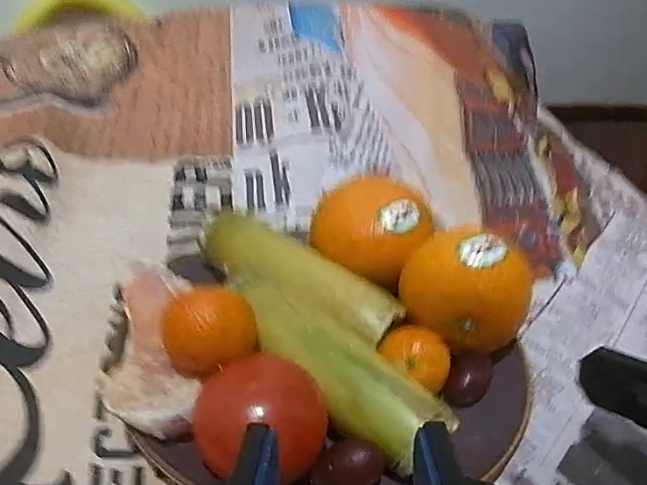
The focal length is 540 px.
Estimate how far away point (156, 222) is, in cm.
32.0
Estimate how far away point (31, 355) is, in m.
0.236
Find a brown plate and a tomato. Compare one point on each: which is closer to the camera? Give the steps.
Brown plate: at (487, 439), depth ≈ 21.6 cm
Tomato: at (263, 387), depth ≈ 17.9 cm
Depths: 17.9 < 21.6
Closer to the camera: tomato
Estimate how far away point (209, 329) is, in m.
0.191
